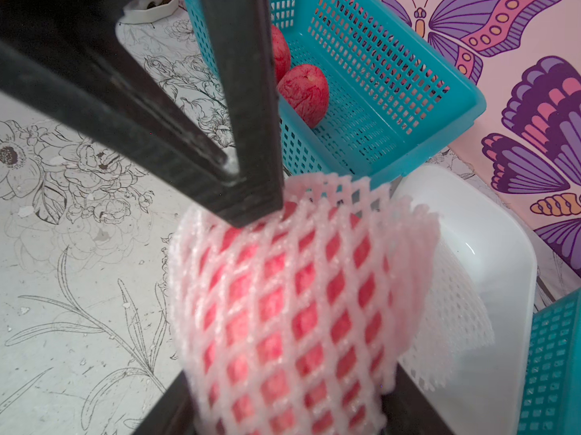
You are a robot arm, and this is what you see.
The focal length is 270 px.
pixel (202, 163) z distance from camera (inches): 2.7
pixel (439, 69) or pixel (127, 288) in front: pixel (127, 288)
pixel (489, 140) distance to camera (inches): 16.5
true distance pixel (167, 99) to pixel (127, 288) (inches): 8.7
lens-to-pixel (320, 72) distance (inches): 13.2
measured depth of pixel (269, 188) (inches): 2.8
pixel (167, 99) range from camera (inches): 3.0
